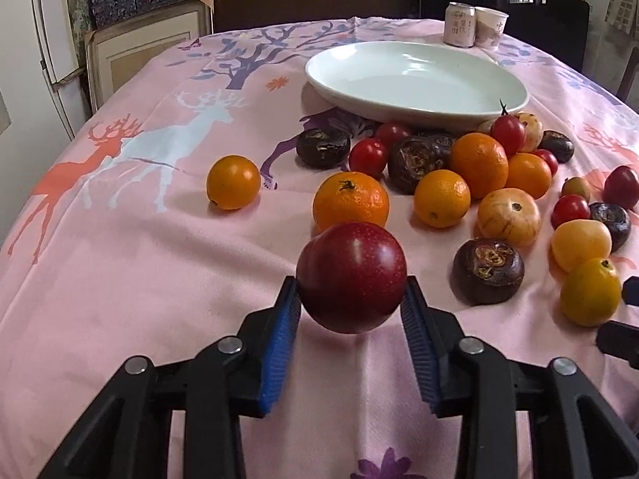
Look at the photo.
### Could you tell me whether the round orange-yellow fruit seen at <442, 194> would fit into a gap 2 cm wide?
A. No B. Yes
A

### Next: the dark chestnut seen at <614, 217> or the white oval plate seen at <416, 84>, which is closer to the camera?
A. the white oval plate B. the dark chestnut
B

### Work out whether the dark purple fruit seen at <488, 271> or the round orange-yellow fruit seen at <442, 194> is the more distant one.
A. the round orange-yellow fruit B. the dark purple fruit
A

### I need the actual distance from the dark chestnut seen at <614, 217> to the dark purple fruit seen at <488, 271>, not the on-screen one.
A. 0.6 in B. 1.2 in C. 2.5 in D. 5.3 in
D

